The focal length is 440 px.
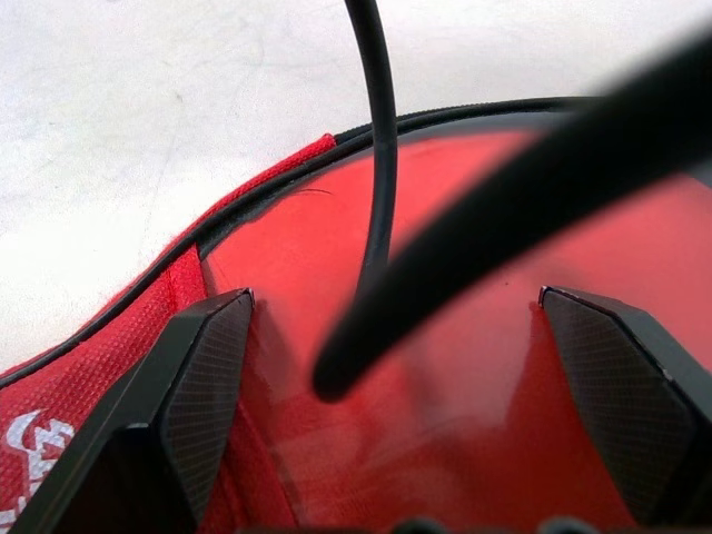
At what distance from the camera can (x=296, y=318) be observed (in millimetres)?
101

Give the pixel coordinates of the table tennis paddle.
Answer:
[445,335]

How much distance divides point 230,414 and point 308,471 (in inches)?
0.79

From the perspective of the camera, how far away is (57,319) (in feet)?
0.376

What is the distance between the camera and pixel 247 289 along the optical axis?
0.096 metres

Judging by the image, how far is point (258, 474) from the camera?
0.084m

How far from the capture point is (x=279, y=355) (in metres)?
0.096

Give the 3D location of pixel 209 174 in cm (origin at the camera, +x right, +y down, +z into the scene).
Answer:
(-4.5, -3.0, 14.1)

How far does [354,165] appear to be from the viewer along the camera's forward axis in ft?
0.427

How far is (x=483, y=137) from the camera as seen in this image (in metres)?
0.133

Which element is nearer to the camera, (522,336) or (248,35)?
(522,336)

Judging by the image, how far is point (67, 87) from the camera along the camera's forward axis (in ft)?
0.533

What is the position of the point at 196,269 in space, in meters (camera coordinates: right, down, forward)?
(-0.037, 0.001, 0.107)

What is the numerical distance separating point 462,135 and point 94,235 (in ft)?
0.379

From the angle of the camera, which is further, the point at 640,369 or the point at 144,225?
the point at 144,225

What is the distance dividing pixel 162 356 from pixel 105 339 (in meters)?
0.038

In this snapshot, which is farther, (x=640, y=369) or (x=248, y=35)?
(x=248, y=35)
